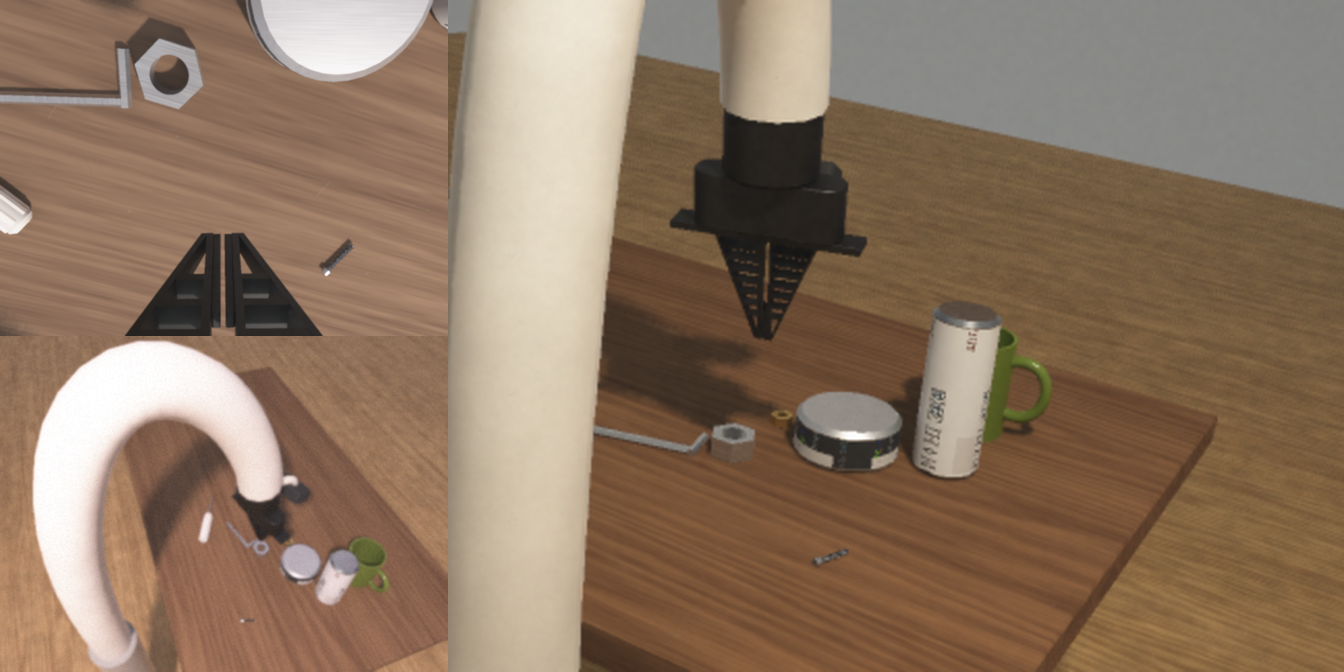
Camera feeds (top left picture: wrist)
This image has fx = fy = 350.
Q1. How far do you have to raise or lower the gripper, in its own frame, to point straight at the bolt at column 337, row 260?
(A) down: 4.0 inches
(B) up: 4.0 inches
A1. (A)

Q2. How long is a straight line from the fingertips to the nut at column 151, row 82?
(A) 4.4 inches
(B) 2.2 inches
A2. (A)

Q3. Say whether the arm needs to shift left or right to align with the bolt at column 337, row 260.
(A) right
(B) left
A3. (A)

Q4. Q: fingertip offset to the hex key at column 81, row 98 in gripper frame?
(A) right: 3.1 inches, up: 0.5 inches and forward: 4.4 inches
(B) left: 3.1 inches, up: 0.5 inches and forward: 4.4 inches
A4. (B)

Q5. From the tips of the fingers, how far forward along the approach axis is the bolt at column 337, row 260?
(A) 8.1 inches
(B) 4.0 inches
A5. (B)

